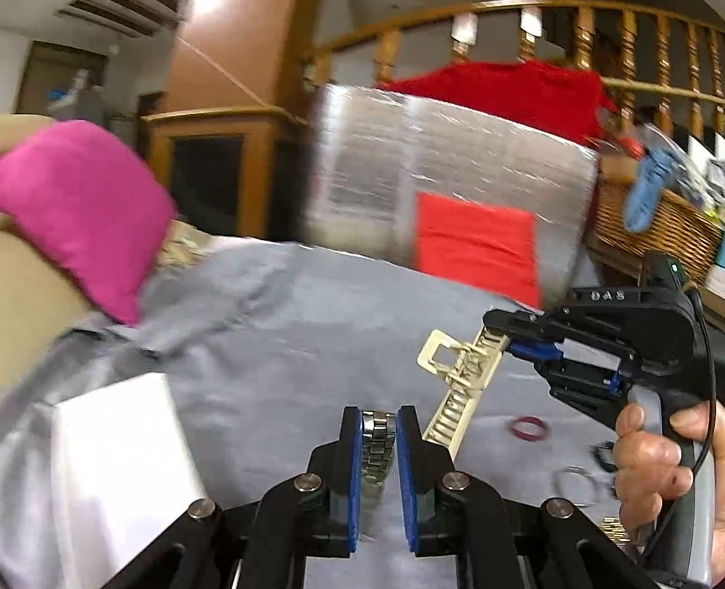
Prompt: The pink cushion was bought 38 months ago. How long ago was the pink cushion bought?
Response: 38 months ago

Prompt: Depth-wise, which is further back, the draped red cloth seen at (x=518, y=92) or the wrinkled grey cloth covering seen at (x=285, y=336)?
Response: draped red cloth

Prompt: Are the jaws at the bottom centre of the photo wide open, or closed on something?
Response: They are closed on a metal link band.

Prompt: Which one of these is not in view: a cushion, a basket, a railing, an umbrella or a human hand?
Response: Umbrella

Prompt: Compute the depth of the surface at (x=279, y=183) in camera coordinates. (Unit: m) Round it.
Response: 1.01

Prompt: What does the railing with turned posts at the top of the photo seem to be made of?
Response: Varnished wood

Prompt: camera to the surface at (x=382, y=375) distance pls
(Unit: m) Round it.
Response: 0.49

